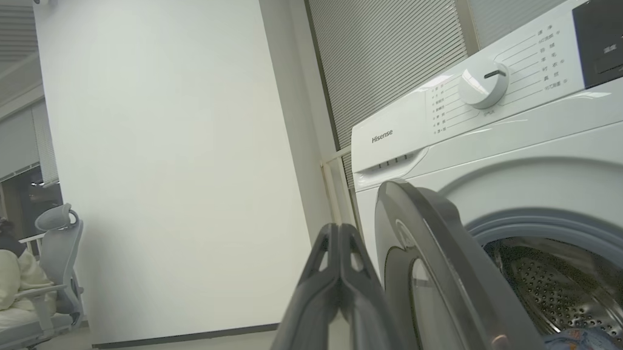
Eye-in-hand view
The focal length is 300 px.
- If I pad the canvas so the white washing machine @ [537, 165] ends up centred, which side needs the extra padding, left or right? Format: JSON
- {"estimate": "right"}
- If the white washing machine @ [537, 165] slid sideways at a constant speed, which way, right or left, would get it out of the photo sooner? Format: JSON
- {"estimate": "right"}
